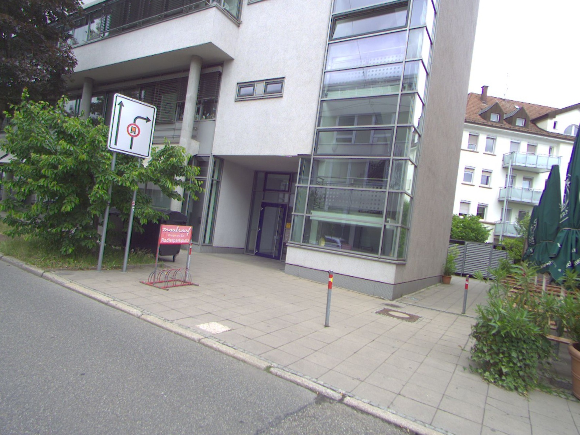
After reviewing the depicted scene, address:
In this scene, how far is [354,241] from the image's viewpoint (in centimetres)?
1495

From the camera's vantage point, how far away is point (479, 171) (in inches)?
1350

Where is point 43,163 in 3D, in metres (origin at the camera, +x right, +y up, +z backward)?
(-5.08, 1.08, -7.32)

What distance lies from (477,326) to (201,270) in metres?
6.85

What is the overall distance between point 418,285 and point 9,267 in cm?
1126

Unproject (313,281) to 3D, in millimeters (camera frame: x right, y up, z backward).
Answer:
(683, -1845, -10733)

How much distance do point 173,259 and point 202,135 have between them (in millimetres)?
5263

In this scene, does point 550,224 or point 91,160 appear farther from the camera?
point 550,224

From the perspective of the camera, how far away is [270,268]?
39.0 ft

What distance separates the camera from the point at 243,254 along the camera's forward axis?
1541cm

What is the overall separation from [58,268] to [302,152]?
7231 millimetres

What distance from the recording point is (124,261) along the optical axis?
342 inches

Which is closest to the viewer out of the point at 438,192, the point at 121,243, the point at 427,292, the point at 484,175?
the point at 121,243

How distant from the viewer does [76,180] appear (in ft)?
25.8

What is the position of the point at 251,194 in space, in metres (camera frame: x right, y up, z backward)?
(-1.70, 0.95, -15.55)

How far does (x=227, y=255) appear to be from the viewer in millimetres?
14091

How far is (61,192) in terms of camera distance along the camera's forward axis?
24.1 feet

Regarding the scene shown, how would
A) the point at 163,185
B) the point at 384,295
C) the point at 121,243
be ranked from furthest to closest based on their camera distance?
the point at 121,243, the point at 384,295, the point at 163,185

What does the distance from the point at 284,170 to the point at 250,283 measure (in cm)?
654

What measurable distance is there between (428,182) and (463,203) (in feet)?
83.5

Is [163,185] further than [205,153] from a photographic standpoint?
No

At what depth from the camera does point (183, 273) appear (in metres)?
8.44

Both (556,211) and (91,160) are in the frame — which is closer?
(91,160)
